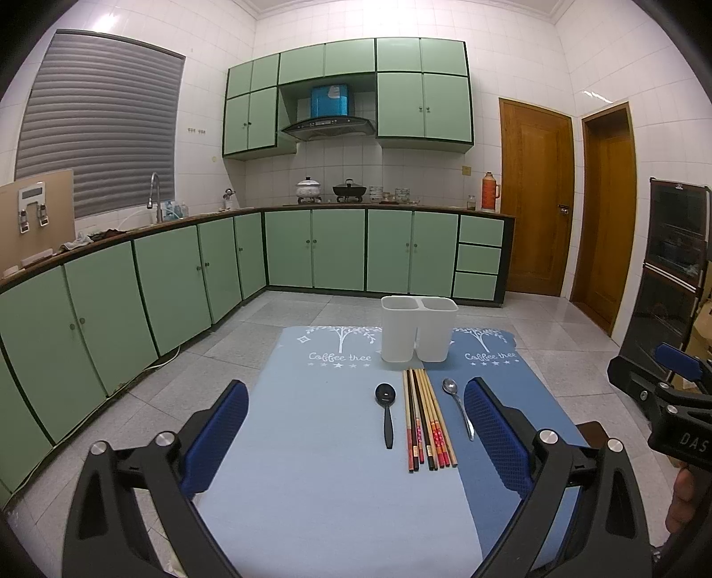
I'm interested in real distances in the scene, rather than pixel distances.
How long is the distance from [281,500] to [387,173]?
264.6 cm

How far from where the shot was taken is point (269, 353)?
1503 mm

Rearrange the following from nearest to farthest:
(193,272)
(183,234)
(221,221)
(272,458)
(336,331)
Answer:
(272,458) < (336,331) < (183,234) < (193,272) < (221,221)

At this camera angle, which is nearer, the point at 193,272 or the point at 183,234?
the point at 183,234

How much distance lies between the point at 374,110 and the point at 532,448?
288.0cm

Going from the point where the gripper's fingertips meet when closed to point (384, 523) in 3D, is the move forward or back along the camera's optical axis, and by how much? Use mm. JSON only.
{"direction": "forward", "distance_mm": 104}

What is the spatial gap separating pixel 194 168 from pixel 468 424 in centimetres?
263.0

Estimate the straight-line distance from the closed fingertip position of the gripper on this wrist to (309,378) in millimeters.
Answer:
398

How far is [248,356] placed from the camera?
1459 mm

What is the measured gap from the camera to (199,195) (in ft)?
6.74

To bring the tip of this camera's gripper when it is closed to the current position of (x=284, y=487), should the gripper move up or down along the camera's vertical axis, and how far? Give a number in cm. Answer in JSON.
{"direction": "down", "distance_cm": 19.9}

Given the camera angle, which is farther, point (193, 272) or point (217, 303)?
point (217, 303)

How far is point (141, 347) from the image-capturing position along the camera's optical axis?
113.0cm

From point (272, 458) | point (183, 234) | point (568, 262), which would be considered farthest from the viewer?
point (568, 262)

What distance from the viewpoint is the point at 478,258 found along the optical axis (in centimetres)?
201.2

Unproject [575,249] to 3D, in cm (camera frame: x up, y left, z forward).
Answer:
(55.6, -231.1, 214.5)

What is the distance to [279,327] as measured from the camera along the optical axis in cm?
182.4

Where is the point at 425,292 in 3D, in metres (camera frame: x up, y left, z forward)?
(0.080, -0.578, 2.220)

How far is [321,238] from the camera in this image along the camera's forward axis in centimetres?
224.3

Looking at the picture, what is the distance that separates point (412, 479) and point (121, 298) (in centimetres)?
144.4

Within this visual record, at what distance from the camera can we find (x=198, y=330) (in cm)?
156.9

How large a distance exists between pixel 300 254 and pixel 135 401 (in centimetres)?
176.0

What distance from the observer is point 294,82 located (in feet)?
6.00

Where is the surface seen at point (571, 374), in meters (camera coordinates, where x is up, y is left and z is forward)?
(-0.425, -1.274, 1.203)

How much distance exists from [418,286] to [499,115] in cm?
194.2

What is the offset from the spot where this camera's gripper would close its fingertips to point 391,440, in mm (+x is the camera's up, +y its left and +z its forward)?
(-166, -52, 227)
